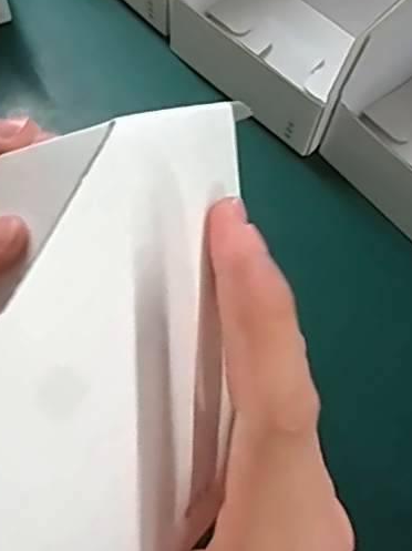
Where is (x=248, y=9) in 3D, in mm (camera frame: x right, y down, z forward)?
(35, -222, 528)

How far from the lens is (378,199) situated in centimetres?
48.1

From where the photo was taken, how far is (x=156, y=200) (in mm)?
198

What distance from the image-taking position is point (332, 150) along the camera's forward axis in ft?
1.595

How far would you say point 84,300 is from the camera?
16.7 cm

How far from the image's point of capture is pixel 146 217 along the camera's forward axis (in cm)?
19.2

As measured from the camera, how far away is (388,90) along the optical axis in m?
0.503

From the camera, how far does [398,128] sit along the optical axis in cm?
49.5

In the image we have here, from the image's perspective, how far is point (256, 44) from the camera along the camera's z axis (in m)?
0.513

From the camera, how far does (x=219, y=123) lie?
0.229 m
